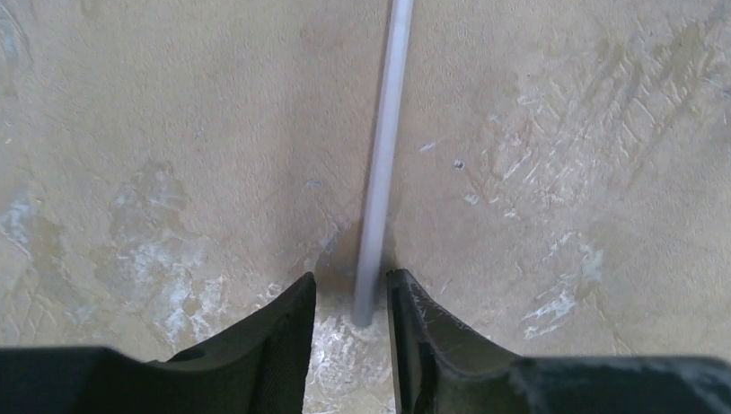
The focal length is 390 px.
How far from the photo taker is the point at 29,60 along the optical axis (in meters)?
0.141

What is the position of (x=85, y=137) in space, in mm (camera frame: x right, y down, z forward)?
(-104, -26, 146)

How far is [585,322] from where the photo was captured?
0.153 metres

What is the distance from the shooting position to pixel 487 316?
6.04 inches

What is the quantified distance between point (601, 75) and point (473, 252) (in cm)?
7.8

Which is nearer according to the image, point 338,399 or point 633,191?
point 633,191

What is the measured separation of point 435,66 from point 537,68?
0.036m

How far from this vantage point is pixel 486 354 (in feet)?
0.243

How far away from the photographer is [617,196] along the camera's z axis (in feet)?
0.467

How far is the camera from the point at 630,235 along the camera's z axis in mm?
145

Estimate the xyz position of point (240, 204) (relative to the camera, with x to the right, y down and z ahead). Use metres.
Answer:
(-0.048, -0.001, 0.148)

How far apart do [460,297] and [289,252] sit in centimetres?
7.0

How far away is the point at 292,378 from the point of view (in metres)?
0.102

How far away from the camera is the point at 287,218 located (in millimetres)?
149

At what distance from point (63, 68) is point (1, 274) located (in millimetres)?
87

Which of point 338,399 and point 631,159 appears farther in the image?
point 338,399

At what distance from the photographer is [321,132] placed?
142mm

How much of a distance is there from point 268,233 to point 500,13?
0.379 ft

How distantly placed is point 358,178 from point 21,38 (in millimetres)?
129

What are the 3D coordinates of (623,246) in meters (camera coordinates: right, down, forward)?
(0.101, 0.015, 0.146)
